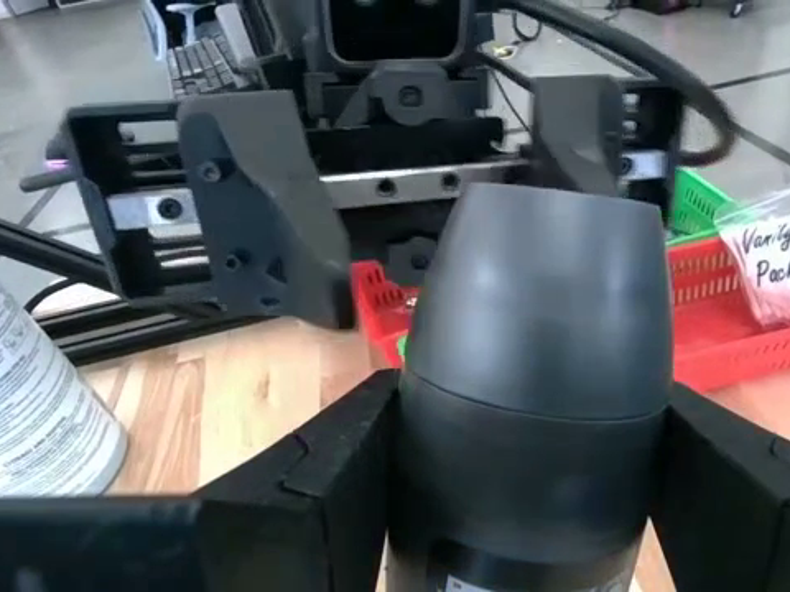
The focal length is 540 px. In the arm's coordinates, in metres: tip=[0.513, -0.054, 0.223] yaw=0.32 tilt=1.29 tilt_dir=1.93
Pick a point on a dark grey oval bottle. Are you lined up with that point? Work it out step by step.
Dark grey oval bottle: at (534, 370)
Spot straight below the gripper: (517, 389)
Gap right in the image: about 0.002 m
Gap up in the image: about -0.025 m (measured in the arm's xy plane; from this camera angle, the point appears above the landing spot)
Image right, in the arm's axes = (cos(yaw), sin(yaw)) = (cos(0.32), sin(0.32)) = (0.949, 0.315)
Image up, in the arm's axes = (-sin(yaw), cos(yaw)) = (-0.315, 0.949)
Move = gap right * image right + gap up * image up = 0.002 * (0.949, 0.315) + (-0.025) * (-0.315, 0.949) = (0.010, -0.023) m
Goal = tip + move = (0.513, -0.054) + (0.010, -0.023) = (0.523, -0.077) m
Length of the move = sqrt(0.010^2 + (-0.023)^2) = 0.025 m
Lined up (within 0.02 m)? 0.025 >= 0.02, so no
